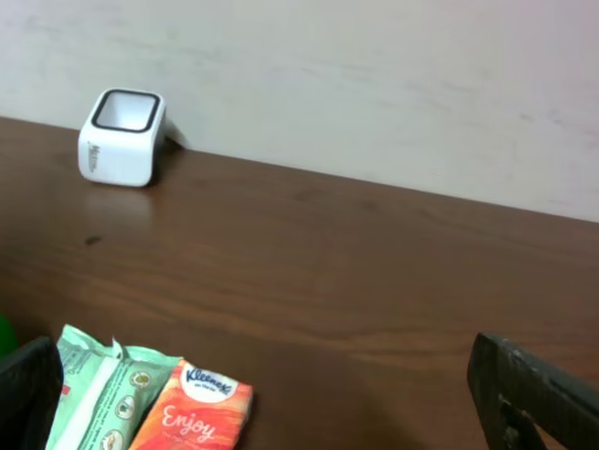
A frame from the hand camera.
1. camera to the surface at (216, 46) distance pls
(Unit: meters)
0.527 meters
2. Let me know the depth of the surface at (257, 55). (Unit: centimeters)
52.9 centimeters
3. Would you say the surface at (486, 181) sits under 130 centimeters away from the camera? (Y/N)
Y
